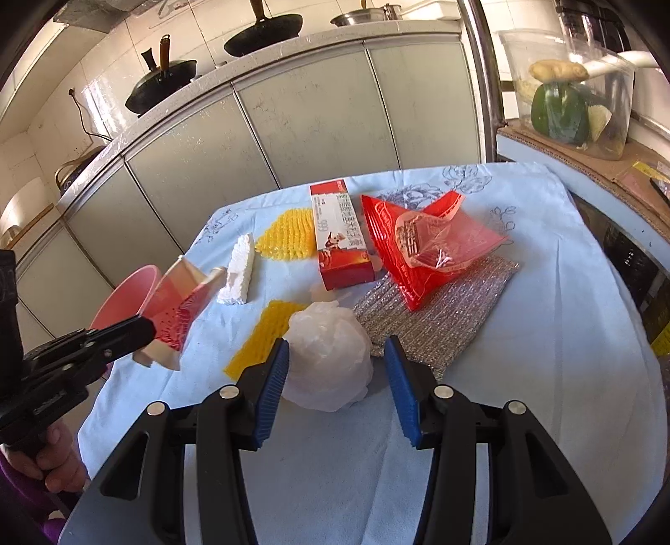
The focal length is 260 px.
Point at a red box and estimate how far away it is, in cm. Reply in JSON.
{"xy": [345, 263], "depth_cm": 19.4}
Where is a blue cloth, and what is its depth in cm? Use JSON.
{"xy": [336, 470], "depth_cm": 11.3}
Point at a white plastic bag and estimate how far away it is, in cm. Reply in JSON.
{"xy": [329, 345], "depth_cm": 11.9}
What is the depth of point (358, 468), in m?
0.111
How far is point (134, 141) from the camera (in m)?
0.499
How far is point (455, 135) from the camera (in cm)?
76.1
